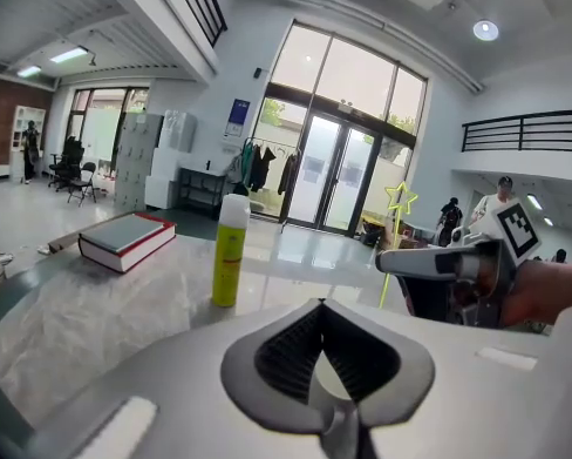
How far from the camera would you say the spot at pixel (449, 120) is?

2.64 m

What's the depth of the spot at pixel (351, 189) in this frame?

3.56 m

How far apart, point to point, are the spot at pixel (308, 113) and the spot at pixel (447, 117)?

3.41 m

